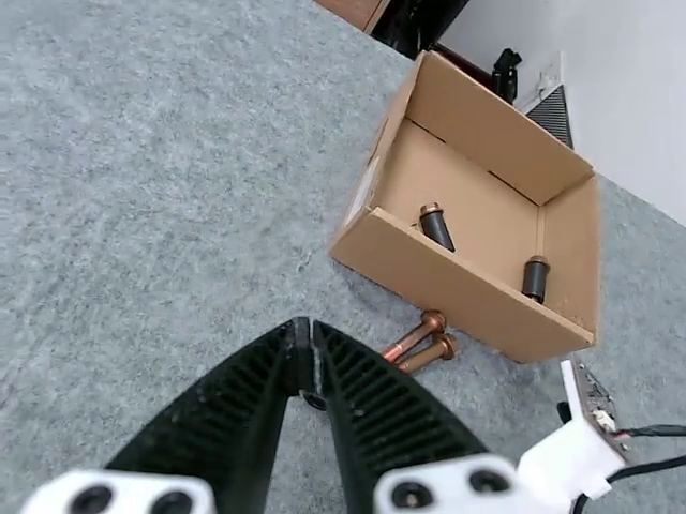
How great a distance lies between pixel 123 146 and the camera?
31.5 cm

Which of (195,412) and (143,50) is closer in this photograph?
(195,412)

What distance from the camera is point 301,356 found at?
0.404 ft

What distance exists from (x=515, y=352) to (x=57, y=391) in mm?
282

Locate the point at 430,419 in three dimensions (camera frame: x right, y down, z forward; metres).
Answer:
(0.019, 0.032, 0.092)

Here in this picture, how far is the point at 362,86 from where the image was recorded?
1.400 feet

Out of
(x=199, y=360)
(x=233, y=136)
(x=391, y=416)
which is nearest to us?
(x=391, y=416)

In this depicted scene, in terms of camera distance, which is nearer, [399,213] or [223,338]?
[223,338]

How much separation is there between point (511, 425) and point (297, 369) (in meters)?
0.255

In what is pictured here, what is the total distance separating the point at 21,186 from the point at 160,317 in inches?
4.34

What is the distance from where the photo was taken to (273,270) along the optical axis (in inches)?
12.13

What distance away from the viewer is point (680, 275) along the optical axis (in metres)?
0.471

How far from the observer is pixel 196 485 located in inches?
2.89

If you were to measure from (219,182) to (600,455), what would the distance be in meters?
0.260

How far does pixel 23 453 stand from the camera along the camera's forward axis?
0.727 ft

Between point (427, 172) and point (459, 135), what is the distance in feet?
0.170

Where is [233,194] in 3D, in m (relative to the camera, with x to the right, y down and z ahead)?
(-0.064, -0.038, 0.327)

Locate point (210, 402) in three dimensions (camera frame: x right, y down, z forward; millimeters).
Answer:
(-24, 31, 99)

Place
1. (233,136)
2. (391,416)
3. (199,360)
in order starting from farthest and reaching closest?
(233,136) > (199,360) > (391,416)

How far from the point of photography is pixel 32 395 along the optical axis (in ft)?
0.766

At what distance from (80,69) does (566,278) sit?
0.372m

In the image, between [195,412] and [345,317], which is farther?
[345,317]

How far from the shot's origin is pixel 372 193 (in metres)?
0.291
